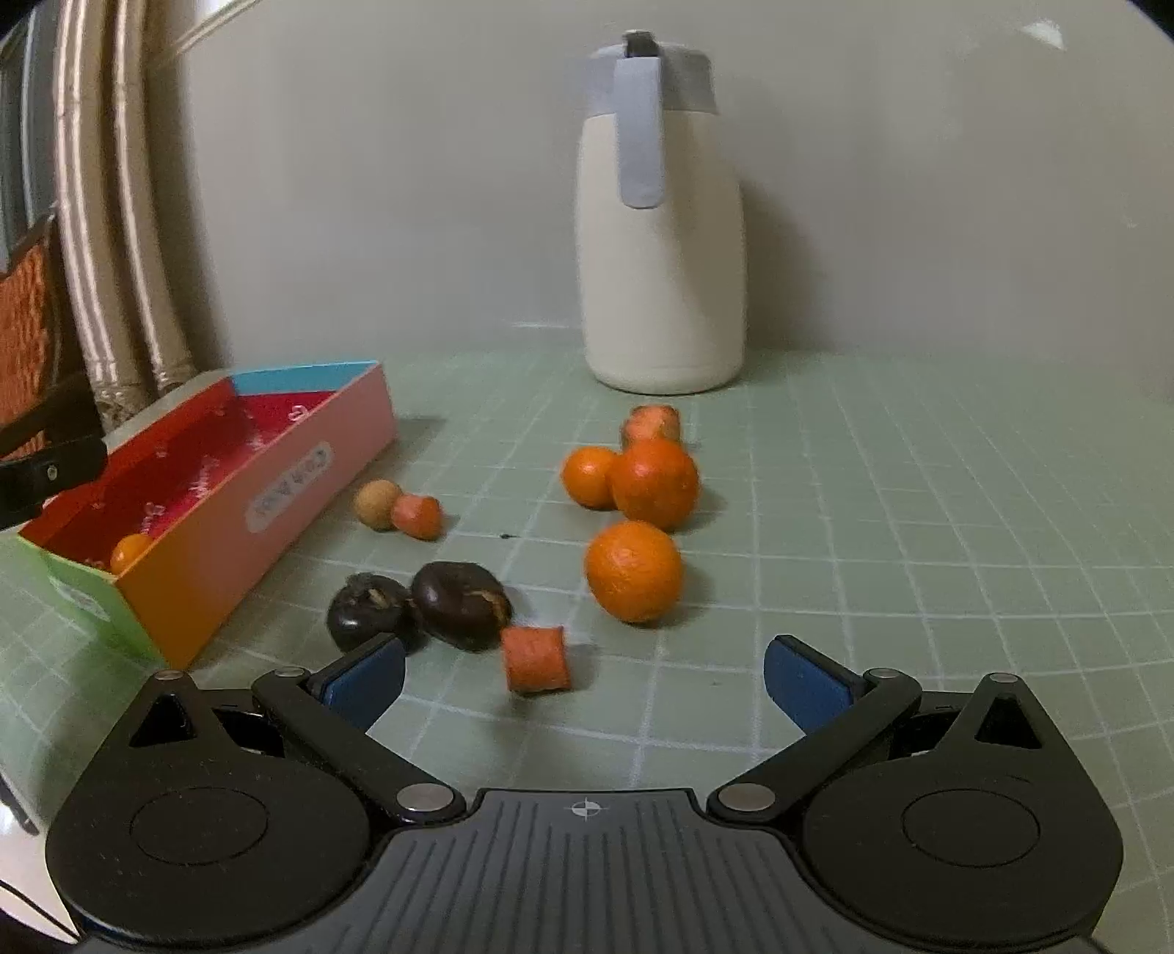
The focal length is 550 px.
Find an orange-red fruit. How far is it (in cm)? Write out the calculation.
Location: (654, 475)
Opposite edges: (612, 467), (699, 495)
Span in the image = sqrt((699 - 612)**2 + (495 - 467)**2) = 91 px
Physical span ~ 4.2 cm
Distance = focal length * physical span / span in the image = 550 * 4.2 / 91 = 25.4 cm
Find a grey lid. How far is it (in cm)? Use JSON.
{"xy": [687, 81], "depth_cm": 28.0}
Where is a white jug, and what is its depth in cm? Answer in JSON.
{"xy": [695, 346], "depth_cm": 37.4}
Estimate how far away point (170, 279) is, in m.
0.609
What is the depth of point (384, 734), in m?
0.172
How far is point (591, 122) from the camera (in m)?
0.315
